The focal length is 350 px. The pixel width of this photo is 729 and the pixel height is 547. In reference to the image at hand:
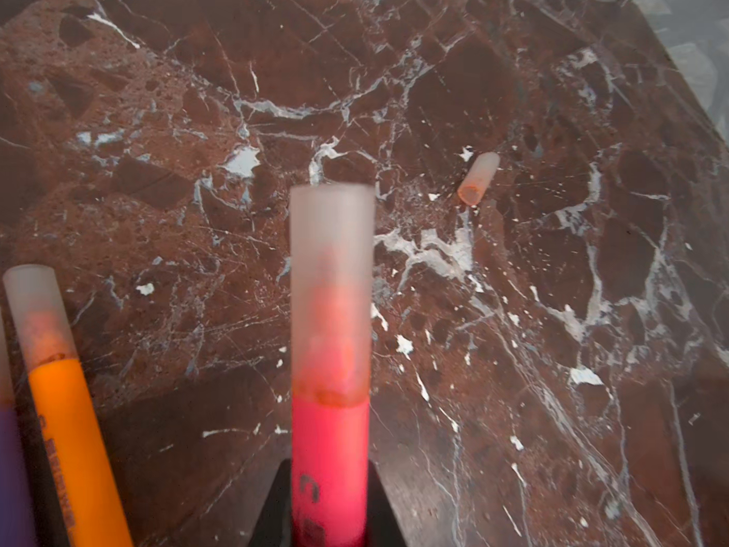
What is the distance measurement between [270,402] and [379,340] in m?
0.063

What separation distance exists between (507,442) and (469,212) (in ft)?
0.431

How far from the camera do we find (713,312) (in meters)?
0.328

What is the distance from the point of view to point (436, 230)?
0.223 m

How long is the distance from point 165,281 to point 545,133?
306mm

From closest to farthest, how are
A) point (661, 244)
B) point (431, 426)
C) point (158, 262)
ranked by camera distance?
point (158, 262) → point (431, 426) → point (661, 244)

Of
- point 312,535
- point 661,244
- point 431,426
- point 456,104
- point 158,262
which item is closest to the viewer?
point 312,535

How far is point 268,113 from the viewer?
0.642 feet

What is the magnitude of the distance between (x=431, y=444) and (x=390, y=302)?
0.070m

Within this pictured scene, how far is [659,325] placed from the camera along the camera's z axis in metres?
0.290

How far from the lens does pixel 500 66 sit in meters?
0.310

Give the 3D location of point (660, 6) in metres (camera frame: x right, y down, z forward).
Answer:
(0.399, -0.340, 0.527)

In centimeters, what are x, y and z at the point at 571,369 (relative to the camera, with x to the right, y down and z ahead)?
(13.0, 5.7, 23.5)

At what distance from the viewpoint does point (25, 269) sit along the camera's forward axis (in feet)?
0.374

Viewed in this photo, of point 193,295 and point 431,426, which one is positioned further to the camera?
point 431,426

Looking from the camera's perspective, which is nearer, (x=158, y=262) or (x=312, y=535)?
(x=312, y=535)

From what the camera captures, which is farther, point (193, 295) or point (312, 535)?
point (193, 295)

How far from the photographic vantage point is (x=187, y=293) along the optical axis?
5.81 inches

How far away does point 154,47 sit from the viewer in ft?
0.581

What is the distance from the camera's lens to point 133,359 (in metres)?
0.131

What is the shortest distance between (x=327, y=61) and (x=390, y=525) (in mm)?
238

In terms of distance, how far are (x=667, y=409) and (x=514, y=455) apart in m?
0.144

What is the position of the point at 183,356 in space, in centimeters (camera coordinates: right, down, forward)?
(-7.7, 3.3, 14.0)
